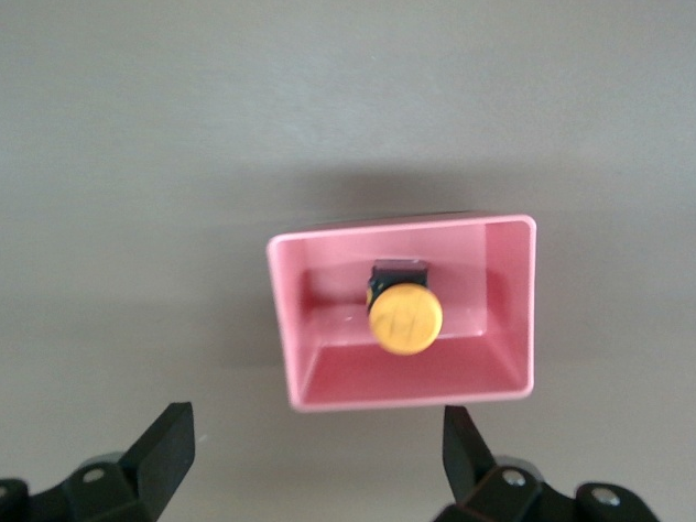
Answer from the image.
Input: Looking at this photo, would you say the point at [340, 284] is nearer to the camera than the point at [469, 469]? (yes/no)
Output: no
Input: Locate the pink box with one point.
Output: [525, 304]
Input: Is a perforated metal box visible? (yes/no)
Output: no
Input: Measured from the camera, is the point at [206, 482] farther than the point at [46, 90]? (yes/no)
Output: yes
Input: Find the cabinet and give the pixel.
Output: can't see any cabinet
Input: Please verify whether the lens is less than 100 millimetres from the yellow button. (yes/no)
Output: no
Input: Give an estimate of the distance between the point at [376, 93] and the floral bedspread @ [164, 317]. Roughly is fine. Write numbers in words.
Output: not in view
